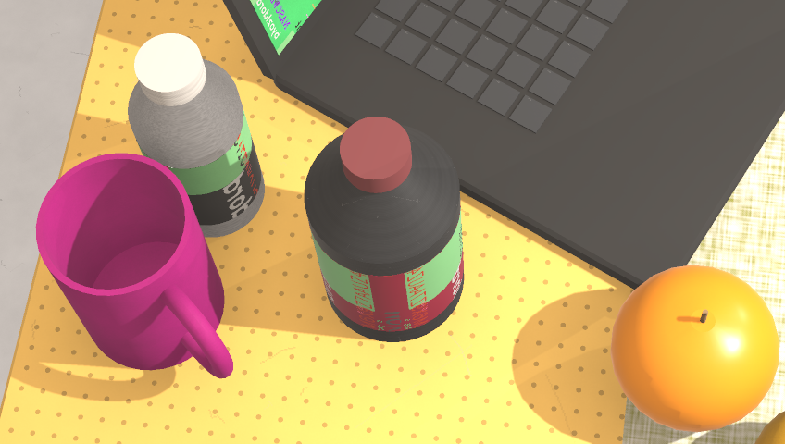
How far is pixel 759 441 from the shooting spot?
736 millimetres

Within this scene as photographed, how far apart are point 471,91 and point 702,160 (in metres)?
0.122

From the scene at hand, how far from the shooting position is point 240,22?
827 millimetres

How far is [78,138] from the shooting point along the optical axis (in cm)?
86.8

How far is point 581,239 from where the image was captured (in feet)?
2.668

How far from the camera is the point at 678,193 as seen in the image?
2.691 ft

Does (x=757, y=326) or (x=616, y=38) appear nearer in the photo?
(x=757, y=326)

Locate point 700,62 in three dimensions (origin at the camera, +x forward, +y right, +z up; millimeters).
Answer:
(851, 158, 82)

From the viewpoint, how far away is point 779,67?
2.778 ft

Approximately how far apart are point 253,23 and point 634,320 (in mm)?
245

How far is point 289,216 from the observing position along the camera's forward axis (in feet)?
2.760

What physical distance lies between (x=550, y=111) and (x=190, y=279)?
0.693 ft

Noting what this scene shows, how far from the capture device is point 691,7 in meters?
0.865

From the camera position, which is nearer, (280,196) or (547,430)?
(547,430)

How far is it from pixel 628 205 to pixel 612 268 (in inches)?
1.35

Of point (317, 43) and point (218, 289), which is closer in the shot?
point (218, 289)

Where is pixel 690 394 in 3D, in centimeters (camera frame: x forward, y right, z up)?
(72.9, 13.1, -7.6)
